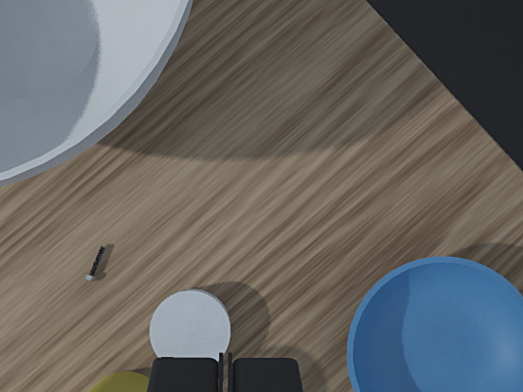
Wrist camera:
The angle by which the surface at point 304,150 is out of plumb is 90 degrees.
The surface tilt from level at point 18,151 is 51 degrees.
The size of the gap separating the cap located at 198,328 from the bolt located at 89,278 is 3.7 centimetres.
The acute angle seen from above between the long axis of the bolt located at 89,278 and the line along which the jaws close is 68 degrees.
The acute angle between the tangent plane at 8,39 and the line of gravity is 90 degrees.
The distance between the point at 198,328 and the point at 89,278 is 6.5 centimetres.
